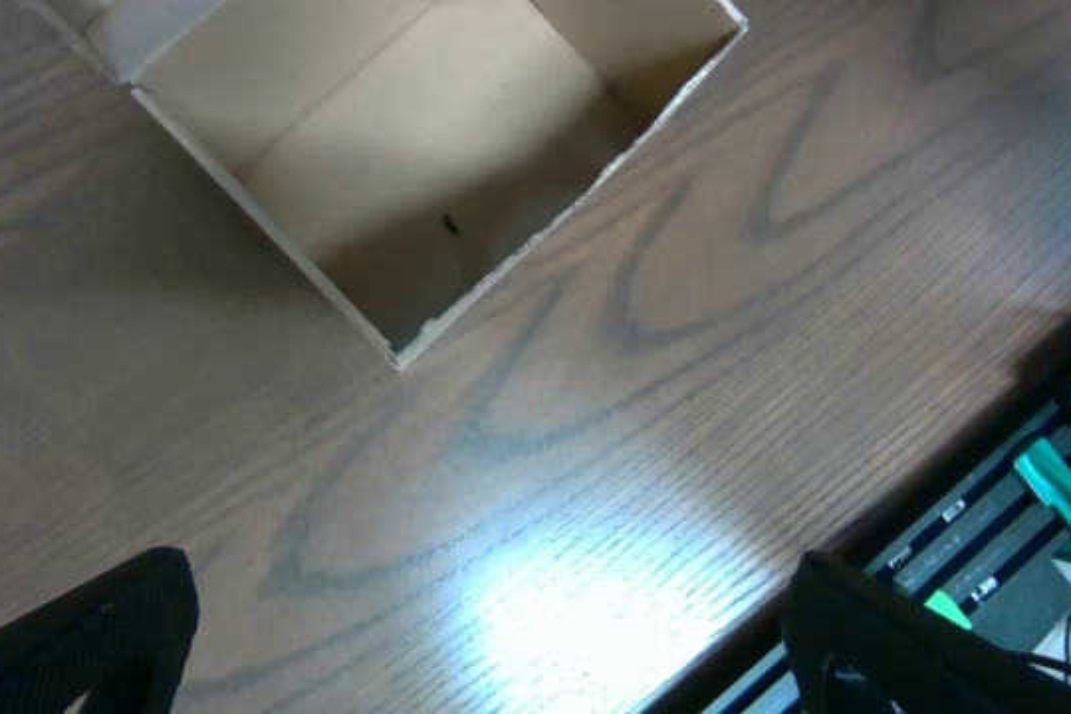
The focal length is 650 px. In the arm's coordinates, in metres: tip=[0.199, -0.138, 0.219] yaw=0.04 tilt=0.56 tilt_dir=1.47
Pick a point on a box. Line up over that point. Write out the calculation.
Box: at (411, 127)
Going straight down, the gripper lands at: (440, 470)
Error right in the picture: about -0.019 m
Error up in the picture: about 0.177 m
Picture right, in the arm's axes = (cos(yaw), sin(yaw)) = (cos(0.04), sin(0.04)) = (0.999, 0.040)
Picture up, in the arm's axes = (-sin(yaw), cos(yaw)) = (-0.040, 0.999)
Move = error right * picture right + error up * picture up = -0.019 * (0.999, 0.040) + 0.177 * (-0.040, 0.999) = (-0.026, 0.176) m
Target = tip + move = (0.199, -0.138) + (-0.026, 0.176) = (0.173, 0.038) m
Length of the move = sqrt((-0.026)^2 + 0.176^2) = 0.178 m
Lined up before the move (within 0.02 m)? 0.178 >= 0.02, so no
